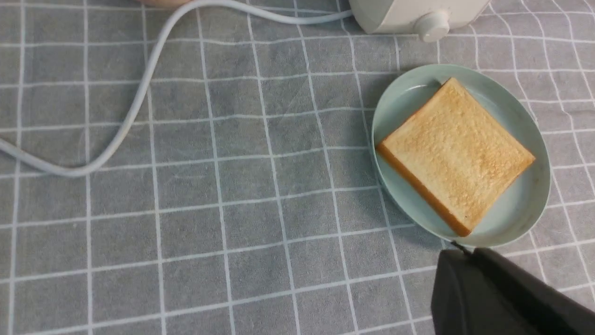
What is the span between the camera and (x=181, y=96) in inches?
14.12

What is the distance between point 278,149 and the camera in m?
0.366

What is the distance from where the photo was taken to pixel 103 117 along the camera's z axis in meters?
0.334

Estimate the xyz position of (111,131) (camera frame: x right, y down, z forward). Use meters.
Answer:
(-0.145, -0.028, 0.333)

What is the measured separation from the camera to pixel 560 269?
41.8 cm

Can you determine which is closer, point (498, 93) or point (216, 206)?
point (216, 206)

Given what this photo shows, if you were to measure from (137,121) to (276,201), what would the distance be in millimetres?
129

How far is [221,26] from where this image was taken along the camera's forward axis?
394 millimetres

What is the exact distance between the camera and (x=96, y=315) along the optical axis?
28.6 centimetres

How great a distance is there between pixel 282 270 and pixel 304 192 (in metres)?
0.067

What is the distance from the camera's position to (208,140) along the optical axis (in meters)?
0.351

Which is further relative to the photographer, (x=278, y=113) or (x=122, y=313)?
(x=278, y=113)

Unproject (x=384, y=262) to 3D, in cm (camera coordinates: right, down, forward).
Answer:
(7.4, 8.0, 35.7)

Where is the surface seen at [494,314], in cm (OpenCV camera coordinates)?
(4.0, 3.0, 8.5)

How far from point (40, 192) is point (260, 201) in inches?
6.21

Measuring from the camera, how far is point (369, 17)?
399mm

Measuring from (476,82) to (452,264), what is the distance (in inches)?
15.15

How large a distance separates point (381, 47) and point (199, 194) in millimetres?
228

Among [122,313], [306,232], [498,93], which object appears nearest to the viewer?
[122,313]

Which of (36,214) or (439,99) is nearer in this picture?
(36,214)

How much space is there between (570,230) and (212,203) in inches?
14.43

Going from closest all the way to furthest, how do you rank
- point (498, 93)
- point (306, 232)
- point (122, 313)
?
1. point (122, 313)
2. point (306, 232)
3. point (498, 93)

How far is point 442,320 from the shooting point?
0.344 feet
